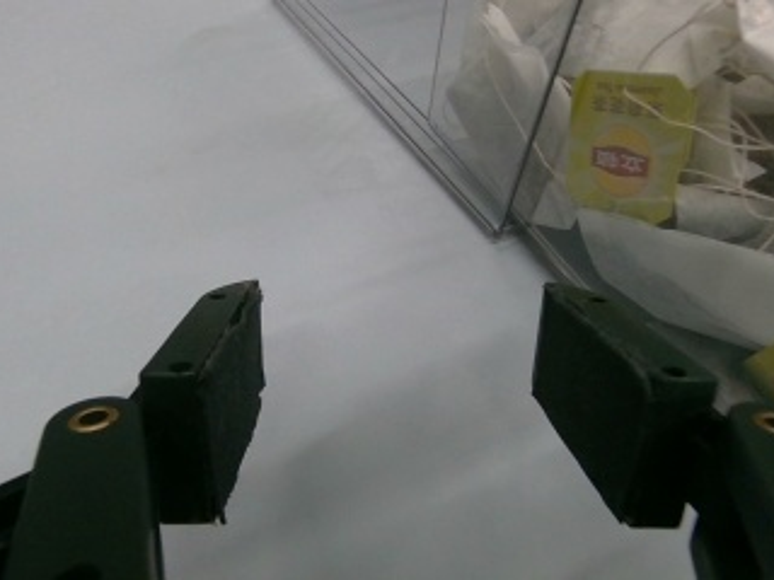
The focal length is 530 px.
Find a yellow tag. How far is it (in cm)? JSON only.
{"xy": [627, 148], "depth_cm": 11.5}
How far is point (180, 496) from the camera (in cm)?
6.8
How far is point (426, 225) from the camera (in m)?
0.168
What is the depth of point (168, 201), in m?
0.172
